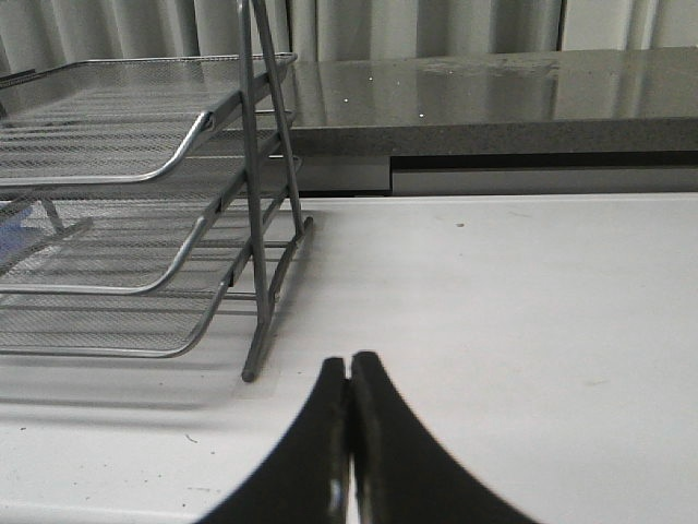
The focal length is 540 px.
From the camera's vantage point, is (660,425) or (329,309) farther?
(329,309)

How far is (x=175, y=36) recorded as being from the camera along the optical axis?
1.30 meters

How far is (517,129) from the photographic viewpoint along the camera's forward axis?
63.9 cm

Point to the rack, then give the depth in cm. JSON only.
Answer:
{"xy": [131, 163], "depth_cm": 34.9}

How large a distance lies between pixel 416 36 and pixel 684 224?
819 millimetres

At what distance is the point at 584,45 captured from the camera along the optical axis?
120.1 cm

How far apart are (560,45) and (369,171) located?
78.8 centimetres

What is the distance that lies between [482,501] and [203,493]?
292mm

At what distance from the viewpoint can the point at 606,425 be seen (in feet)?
1.13

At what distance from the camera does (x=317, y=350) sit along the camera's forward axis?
0.43 metres

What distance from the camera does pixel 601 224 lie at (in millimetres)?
604

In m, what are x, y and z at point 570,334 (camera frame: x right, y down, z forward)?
(0.180, 0.068, 0.431)

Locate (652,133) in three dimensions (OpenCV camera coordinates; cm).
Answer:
(35.4, -13.3, 62.5)

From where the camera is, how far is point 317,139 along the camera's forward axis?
671mm

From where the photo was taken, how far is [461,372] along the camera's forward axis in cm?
39.6

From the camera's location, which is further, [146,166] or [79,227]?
[79,227]

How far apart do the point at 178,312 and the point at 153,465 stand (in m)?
0.16

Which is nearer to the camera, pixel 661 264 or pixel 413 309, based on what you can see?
pixel 413 309
